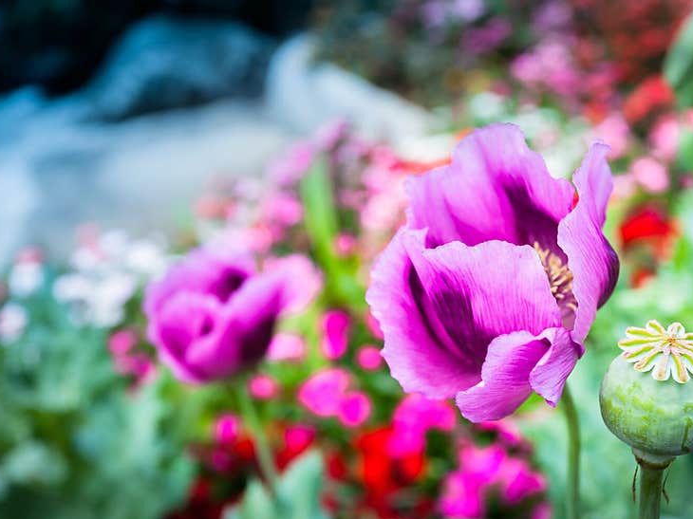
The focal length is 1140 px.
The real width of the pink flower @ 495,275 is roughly 0.08 m.
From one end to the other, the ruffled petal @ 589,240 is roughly 0.06 m.
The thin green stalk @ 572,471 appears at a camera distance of 0.36 m.
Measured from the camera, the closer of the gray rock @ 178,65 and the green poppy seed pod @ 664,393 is the green poppy seed pod.
